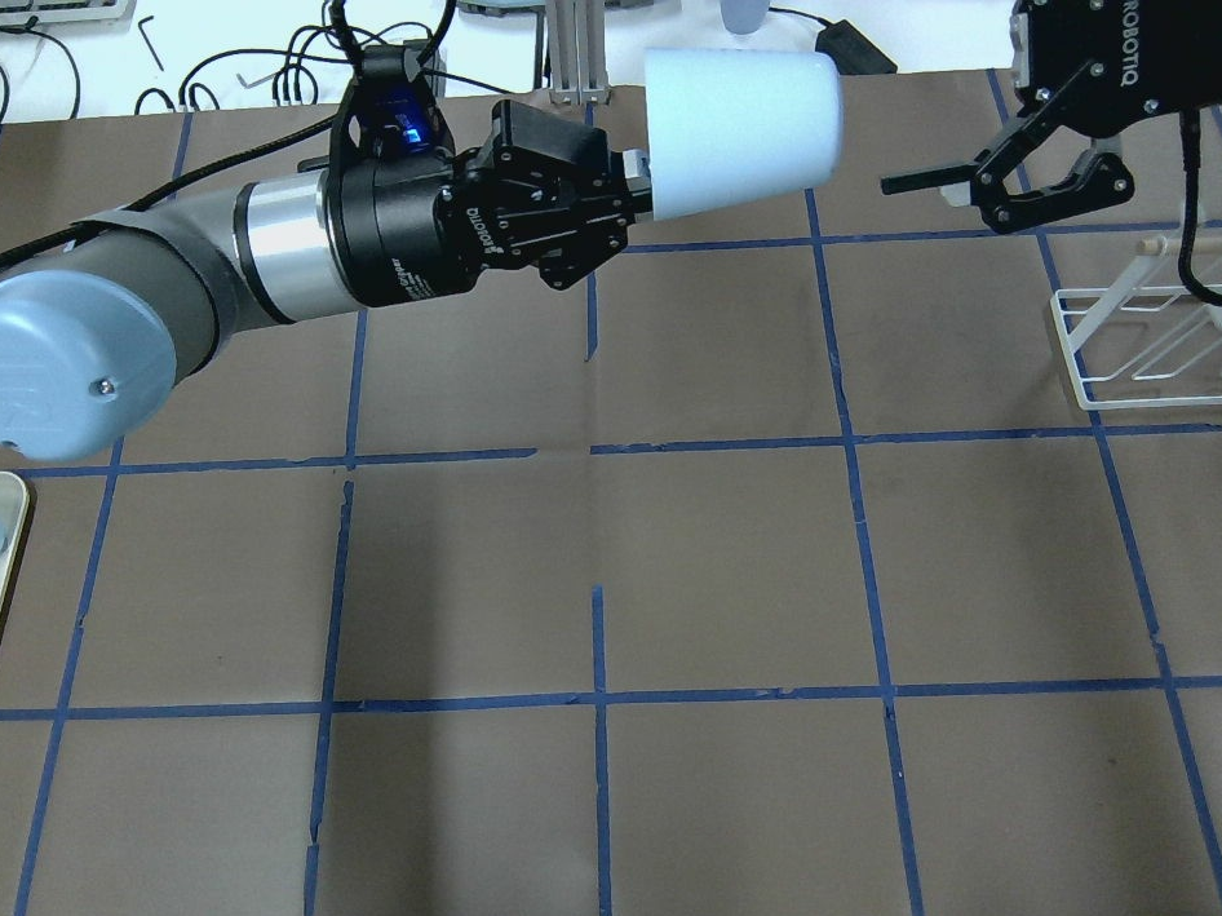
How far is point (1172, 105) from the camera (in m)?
0.377
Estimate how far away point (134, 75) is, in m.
1.240
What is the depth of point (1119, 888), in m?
0.708
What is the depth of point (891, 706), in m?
0.770
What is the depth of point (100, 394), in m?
0.364
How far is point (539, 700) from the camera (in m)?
0.787
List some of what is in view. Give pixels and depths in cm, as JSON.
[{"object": "aluminium frame post", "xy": [576, 61], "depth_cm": 100.5}, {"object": "blue cup on desk", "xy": [738, 16], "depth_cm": 118.7}]
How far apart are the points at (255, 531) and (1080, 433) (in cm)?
79.8
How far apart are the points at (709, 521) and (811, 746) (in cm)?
21.6
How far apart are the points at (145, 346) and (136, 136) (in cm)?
86.6
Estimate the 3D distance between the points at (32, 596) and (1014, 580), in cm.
91.0
